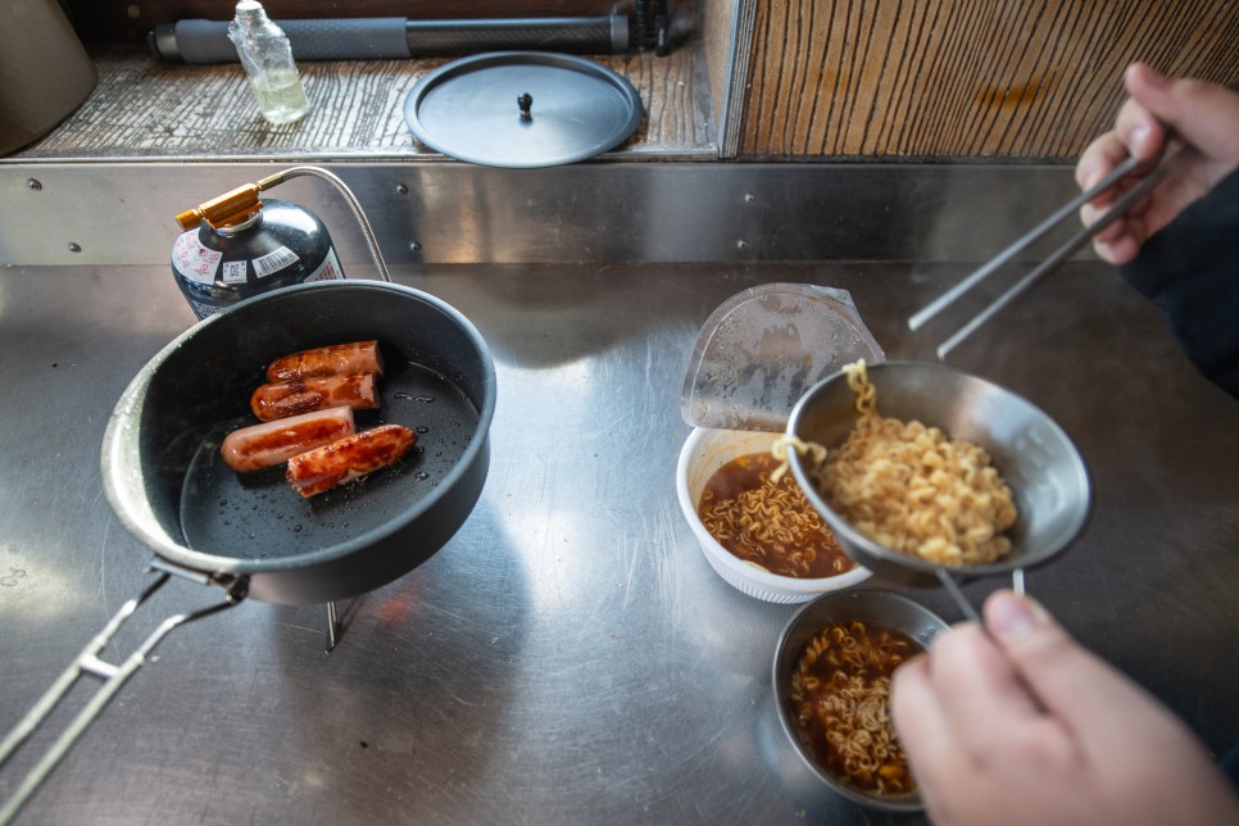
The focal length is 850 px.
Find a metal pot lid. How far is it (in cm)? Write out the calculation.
Position in the image: (522, 108)
Edges: (404, 110), (640, 108)
Apparent size = sqrt((640 - 404)^2 + (110 - 108)^2) = 236 px
True size: about 16.3 cm
Depth = focal length * true size / apparent size = 850 * 16.3 / 236 = 58.7 cm
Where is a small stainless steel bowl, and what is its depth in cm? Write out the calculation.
Position in the image: (972, 421)
Edges: (795, 408), (1090, 503)
Apparent size = sqrt((1090 - 795)^2 + (503 - 408)^2) = 310 px
True size: about 12.7 cm
Depth = focal length * true size / apparent size = 850 * 12.7 / 310 = 34.8 cm
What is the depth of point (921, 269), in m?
0.637
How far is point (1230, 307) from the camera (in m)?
0.385
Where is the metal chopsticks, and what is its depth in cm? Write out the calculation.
Position in the image: (1057, 254)
Edges: (911, 328), (1188, 146)
Apparent size = sqrt((1188 - 911)^2 + (328 - 146)^2) = 331 px
True size: about 12.8 cm
Depth = focal length * true size / apparent size = 850 * 12.8 / 331 = 32.9 cm
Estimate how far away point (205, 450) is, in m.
0.449
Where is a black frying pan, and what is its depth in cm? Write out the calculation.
Position in the image: (259, 504)
Edges: (109, 497), (494, 393)
Apparent size = sqrt((494 - 109)^2 + (497 - 393)^2) = 399 px
True size: about 20.2 cm
Depth = focal length * true size / apparent size = 850 * 20.2 / 399 = 43.0 cm
